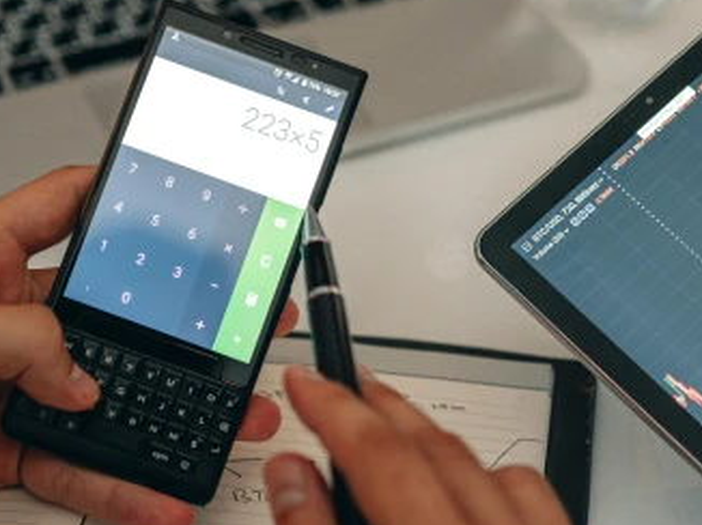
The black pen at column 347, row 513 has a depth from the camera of 56.7 centimetres.
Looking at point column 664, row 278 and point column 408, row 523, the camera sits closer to point column 408, row 523.
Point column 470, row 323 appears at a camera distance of 71.3 centimetres.
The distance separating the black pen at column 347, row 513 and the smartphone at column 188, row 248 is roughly 12.5 centimetres.
